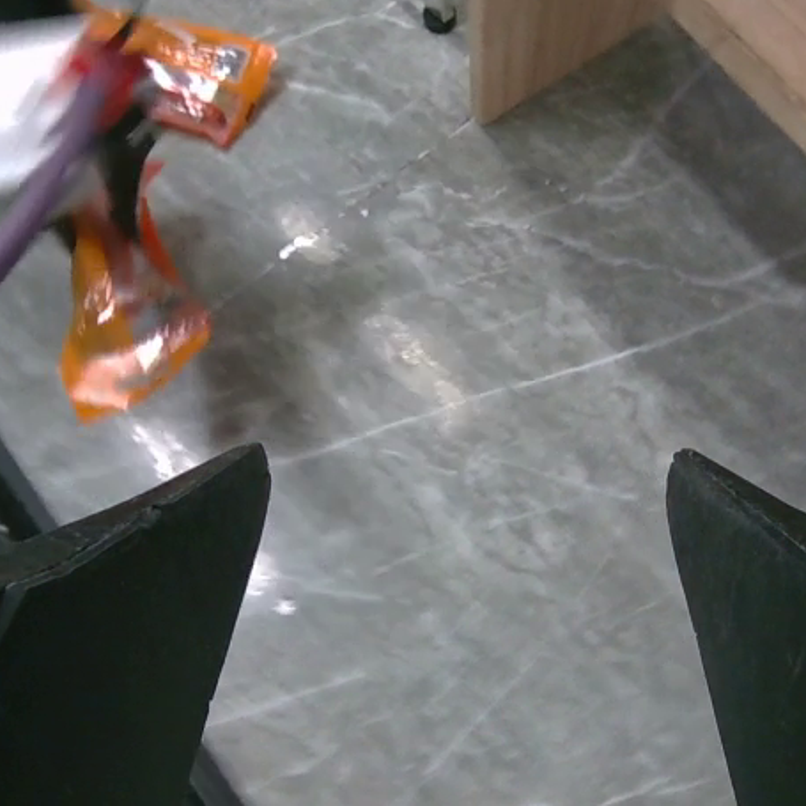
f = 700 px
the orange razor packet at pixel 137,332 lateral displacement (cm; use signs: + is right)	-16.2
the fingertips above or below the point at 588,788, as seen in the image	above
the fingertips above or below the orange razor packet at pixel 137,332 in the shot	below
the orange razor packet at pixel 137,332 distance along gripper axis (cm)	14.5
